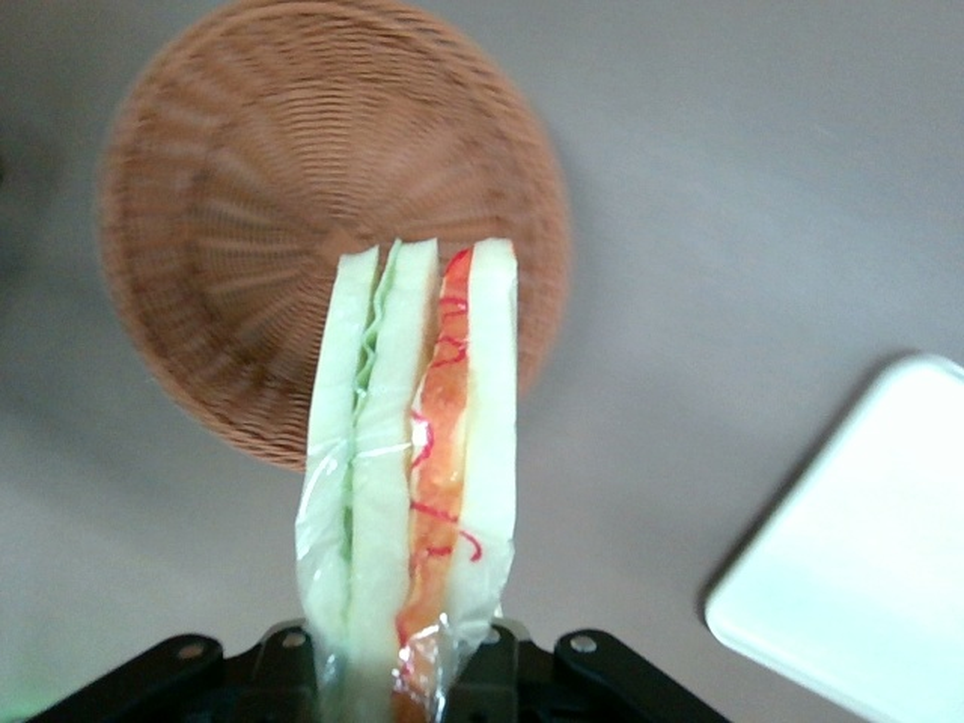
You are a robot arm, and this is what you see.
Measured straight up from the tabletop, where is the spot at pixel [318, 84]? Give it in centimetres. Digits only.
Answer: 1.6
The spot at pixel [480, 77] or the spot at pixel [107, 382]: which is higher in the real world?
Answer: spot at pixel [480, 77]
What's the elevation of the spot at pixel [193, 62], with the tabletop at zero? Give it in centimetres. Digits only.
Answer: 4.5
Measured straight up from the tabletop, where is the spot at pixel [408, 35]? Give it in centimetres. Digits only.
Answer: 4.4
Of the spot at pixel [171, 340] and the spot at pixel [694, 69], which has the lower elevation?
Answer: spot at pixel [694, 69]
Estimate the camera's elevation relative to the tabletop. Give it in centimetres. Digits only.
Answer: 40.4
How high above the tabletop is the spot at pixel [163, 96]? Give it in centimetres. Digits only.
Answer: 4.6
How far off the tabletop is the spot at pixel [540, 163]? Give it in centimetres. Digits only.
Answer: 4.7
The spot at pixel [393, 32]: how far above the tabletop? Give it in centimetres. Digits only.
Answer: 4.4
